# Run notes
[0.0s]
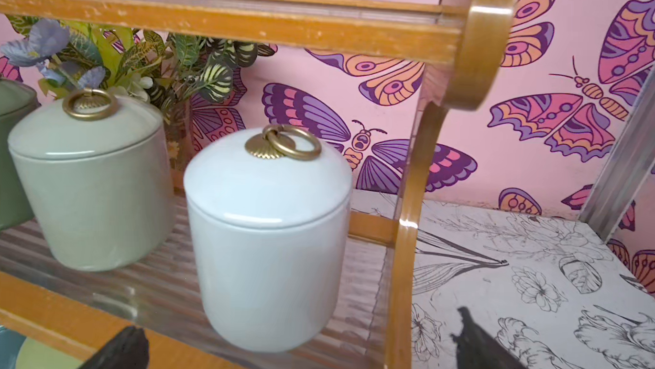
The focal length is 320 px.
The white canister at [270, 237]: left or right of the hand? left
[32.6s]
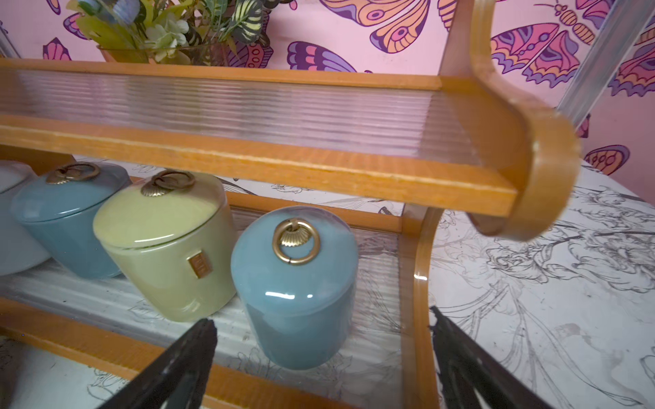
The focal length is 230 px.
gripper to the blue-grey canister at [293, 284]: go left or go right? left
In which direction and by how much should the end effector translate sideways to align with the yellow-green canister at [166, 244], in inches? left: 3.8 inches
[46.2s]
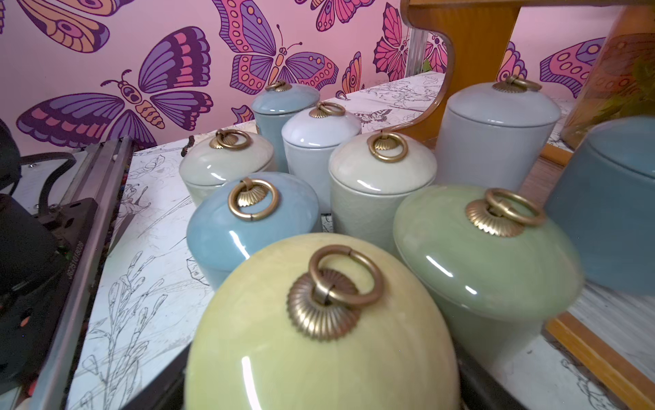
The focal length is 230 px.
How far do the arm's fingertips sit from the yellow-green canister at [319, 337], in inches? 1.8 inches
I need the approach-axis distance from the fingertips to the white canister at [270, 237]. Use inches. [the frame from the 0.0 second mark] 1.3 inches
